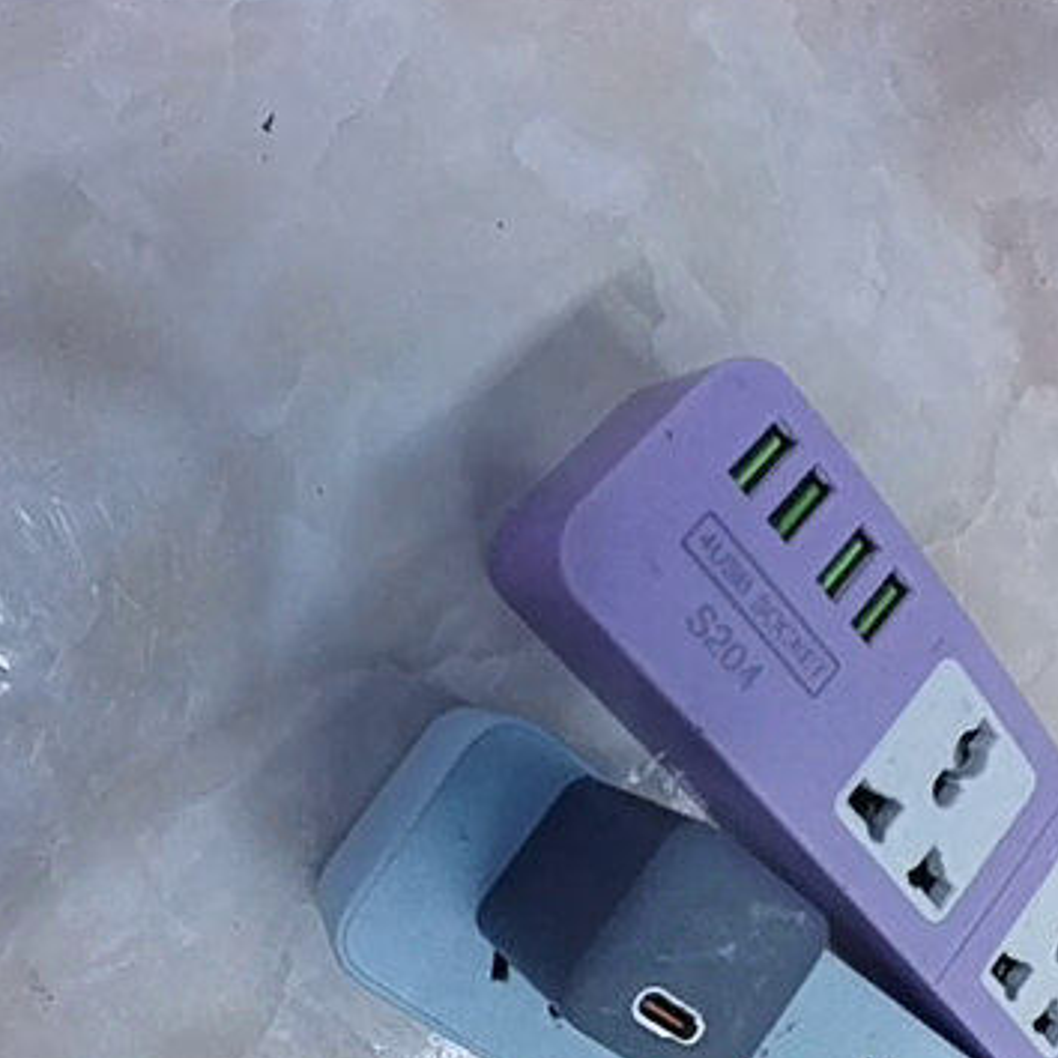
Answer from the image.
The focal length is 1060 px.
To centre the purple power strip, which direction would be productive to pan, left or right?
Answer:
Right
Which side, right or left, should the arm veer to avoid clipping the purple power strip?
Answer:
Left
